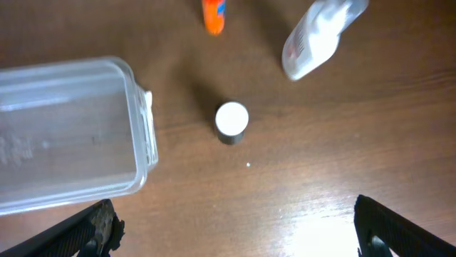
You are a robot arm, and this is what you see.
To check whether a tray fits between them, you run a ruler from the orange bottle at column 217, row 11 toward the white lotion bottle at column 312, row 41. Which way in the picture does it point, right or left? right
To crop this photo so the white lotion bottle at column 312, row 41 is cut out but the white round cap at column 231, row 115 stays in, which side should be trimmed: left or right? right
